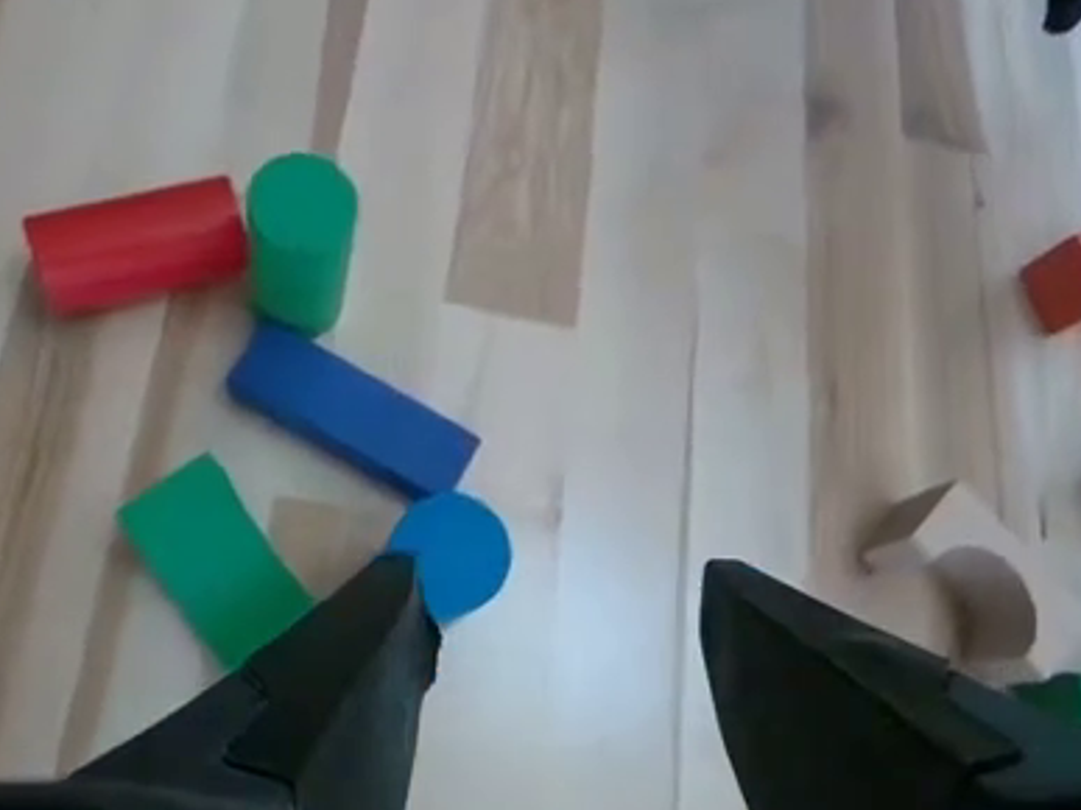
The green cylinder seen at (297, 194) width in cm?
2.6 cm
